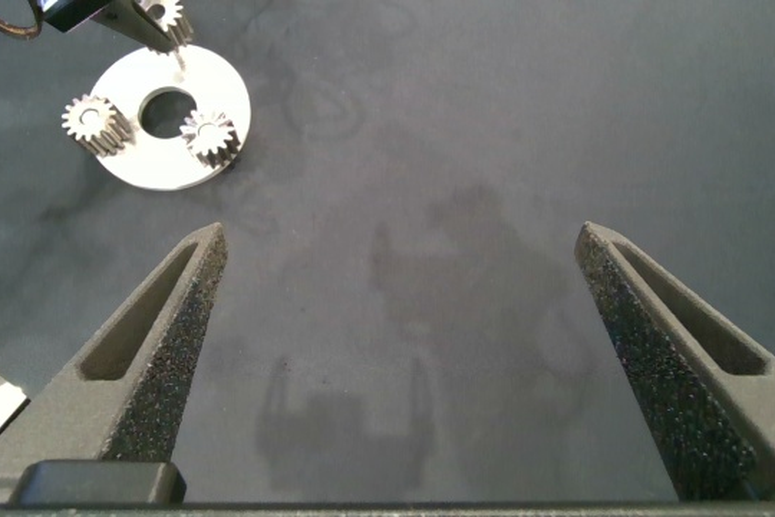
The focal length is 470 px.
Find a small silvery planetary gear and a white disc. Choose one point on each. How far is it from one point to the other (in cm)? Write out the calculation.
Small silvery planetary gear: at (95, 122), depth ≈ 36.5 cm
White disc: at (155, 164), depth ≈ 38.3 cm
Difference in the image plane ≈ 5.0 cm
Depth difference = 38.3 - 36.5 = 1.8 cm
Straight-line distance = √(difference in the image plane² + depth difference²) = √(5.0² + 1.8²) = 5.3 cm
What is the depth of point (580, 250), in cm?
13.1
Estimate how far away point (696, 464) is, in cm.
7.8
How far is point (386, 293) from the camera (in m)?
0.375
